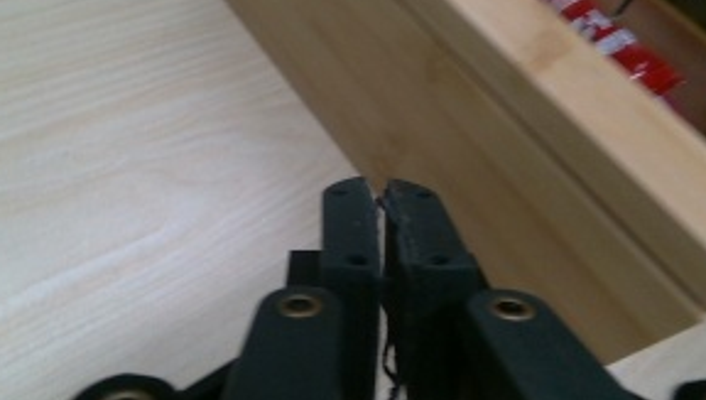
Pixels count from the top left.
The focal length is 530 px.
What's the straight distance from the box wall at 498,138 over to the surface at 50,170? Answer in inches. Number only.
5.9
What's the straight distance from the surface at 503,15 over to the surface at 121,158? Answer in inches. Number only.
5.4
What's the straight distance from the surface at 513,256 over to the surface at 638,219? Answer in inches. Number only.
1.7
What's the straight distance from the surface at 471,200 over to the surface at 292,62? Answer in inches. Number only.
3.9
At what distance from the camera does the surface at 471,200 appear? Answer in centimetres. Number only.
15.6
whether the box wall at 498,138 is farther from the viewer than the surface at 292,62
No
